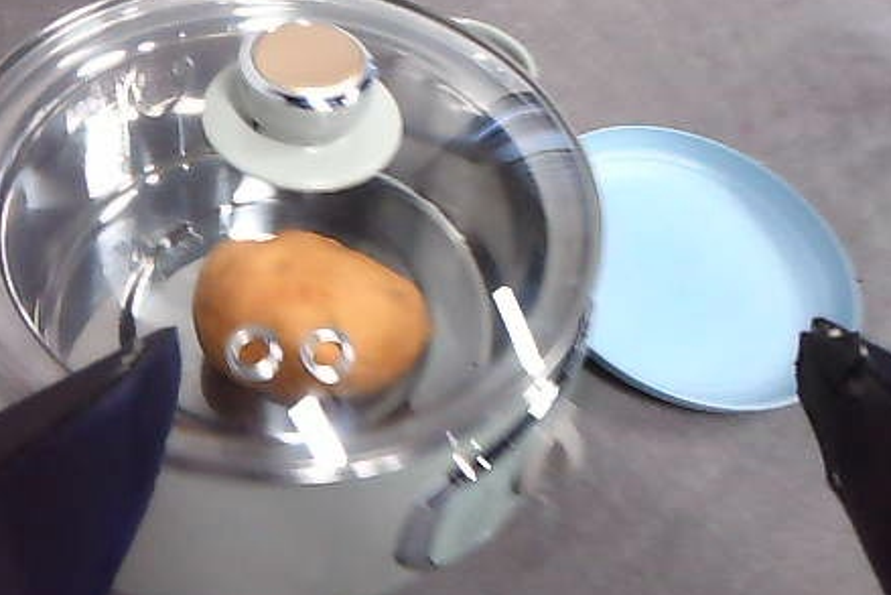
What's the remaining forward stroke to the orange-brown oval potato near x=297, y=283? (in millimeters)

195 mm or so.

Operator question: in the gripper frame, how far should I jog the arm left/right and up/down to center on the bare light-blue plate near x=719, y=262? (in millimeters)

In the gripper frame, pointing the fingers straight at the bare light-blue plate near x=719, y=262 calls for a shift of 135 mm right and 175 mm down.

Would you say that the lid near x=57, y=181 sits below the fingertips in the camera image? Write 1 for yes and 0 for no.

0.

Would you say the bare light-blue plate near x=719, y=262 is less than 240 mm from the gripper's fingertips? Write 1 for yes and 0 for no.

0

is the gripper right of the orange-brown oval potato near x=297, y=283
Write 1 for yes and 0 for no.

1

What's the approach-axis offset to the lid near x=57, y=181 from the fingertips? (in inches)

About 9 in.

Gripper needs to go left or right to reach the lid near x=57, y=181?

Hmm, left.

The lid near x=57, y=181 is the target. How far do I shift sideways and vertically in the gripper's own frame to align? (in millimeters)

Aligning the claw with the lid near x=57, y=181 in the gripper frame takes 176 mm left and 64 mm down.

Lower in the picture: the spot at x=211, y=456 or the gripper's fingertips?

The spot at x=211, y=456 is lower in the picture.

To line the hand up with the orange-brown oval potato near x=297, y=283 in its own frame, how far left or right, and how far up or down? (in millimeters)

The gripper should go 74 mm left and 90 mm down.

